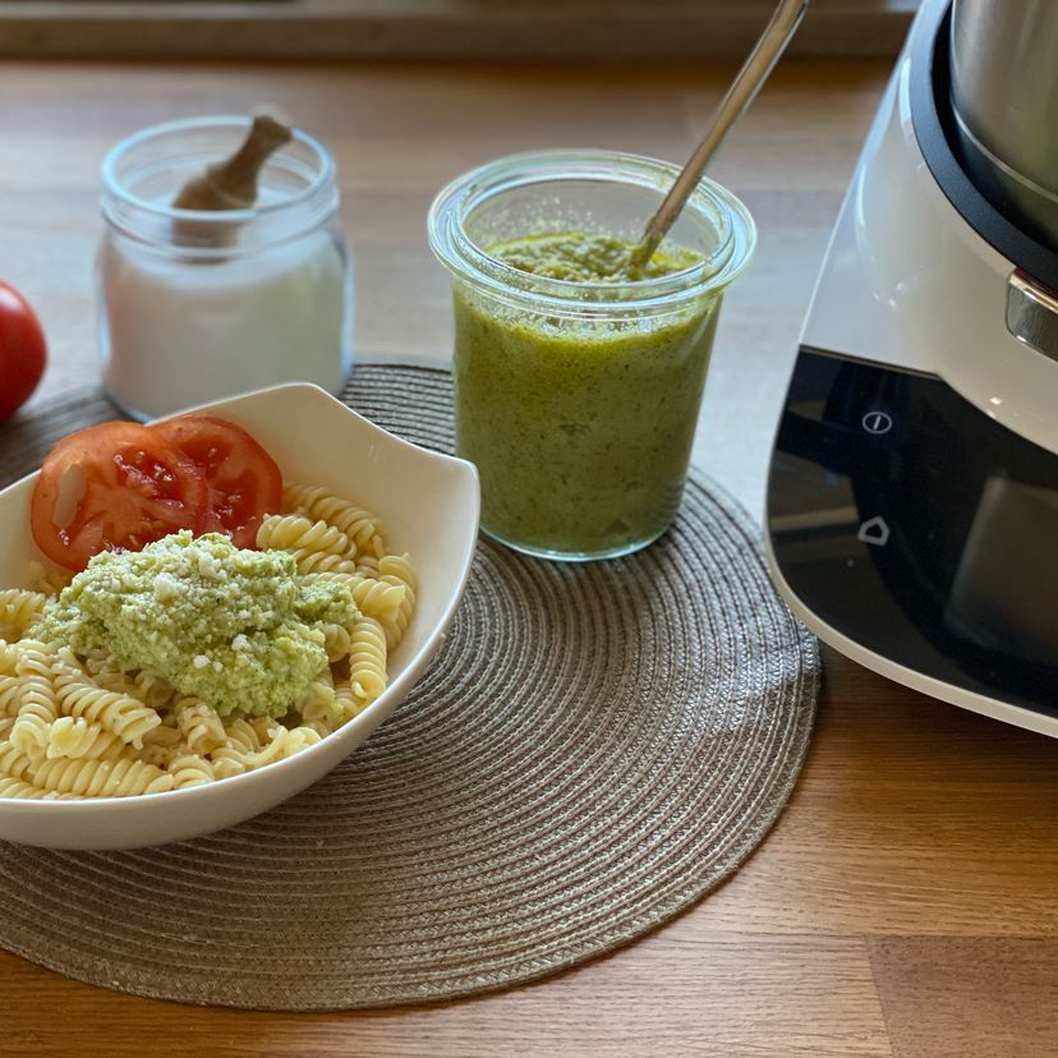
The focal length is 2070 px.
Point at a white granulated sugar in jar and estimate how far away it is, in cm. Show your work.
Position in the image: (220, 271)
Edge pixels: (212, 399), (228, 118)
Apparent size = √((228 - 212)² + (399 - 118)²) = 281 px
Physical size ≈ 10.5 cm
Depth = focal length × physical size / apparent size = 2070 × 10.5 / 281 = 77.3 cm
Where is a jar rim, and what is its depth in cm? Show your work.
Position in the image: (570, 290)
Edge pixels: (427, 221), (754, 244)
Apparent size = √((754 - 427)² + (244 - 221)²) = 328 px
Physical size ≈ 10.9 cm
Depth = focal length × physical size / apparent size = 2070 × 10.9 / 328 = 68.8 cm
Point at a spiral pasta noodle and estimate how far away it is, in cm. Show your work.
Position in the image: (101, 777)
Edge pixels: (30, 774), (173, 780)
Apparent size = √((173 - 30)² + (780 - 774)²) = 143 px
Physical size ≈ 4.1 cm
Depth = focal length × physical size / apparent size = 2070 × 4.1 / 143 = 59.3 cm
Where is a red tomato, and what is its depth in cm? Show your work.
Position in the image: (113, 493)
Edge pixels: (31, 516), (197, 469)
Apparent size = √((197 - 31)² + (516 - 469)²) = 173 px
Physical size ≈ 5.5 cm
Depth = focal length × physical size / apparent size = 2070 × 5.5 / 173 = 65.8 cm
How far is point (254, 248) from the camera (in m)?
0.756
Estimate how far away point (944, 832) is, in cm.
63.8
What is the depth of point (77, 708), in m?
0.597
